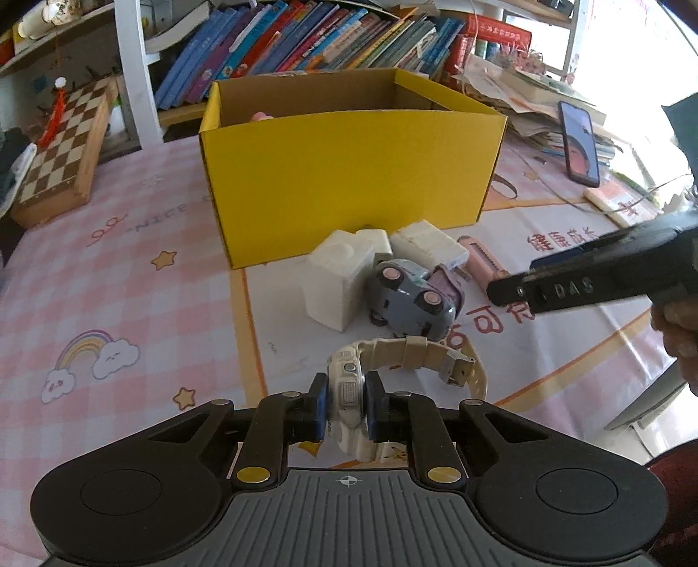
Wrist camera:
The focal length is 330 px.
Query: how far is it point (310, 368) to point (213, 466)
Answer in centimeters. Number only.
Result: 12.8
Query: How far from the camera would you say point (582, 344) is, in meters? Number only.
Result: 0.213
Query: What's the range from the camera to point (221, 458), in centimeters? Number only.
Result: 7.6
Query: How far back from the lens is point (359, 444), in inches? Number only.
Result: 4.6
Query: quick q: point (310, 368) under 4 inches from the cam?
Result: no
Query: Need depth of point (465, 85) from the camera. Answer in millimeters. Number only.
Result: 513
